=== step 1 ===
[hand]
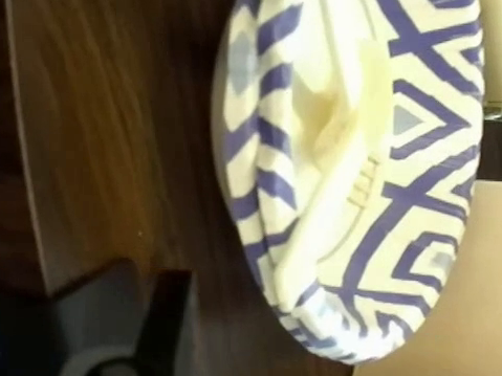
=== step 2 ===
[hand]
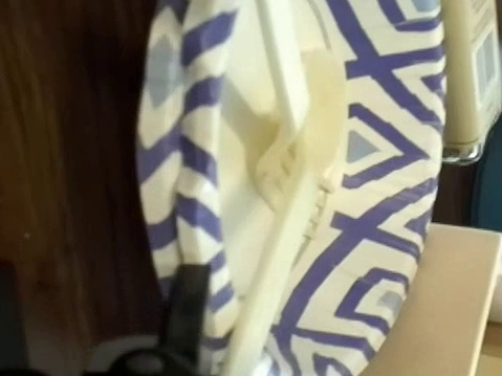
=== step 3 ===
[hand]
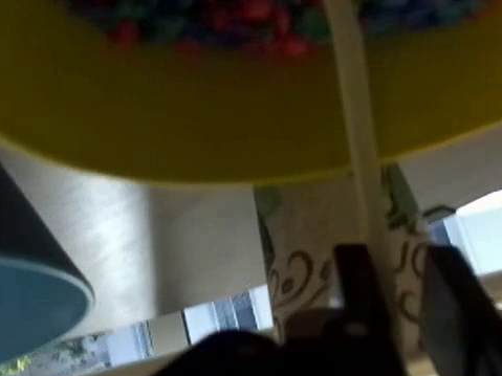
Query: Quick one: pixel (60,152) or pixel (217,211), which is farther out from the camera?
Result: It would be pixel (217,211).
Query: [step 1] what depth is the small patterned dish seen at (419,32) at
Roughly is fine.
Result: About 10 inches from the camera.
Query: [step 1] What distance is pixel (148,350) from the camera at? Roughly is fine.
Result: I'd say 5 inches.
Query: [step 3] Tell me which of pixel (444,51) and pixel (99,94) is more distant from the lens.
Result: That would be pixel (444,51).
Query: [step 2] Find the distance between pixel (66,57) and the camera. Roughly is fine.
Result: Looks like 7 inches.
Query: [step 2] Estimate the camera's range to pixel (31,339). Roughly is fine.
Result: 7 inches, roughly.
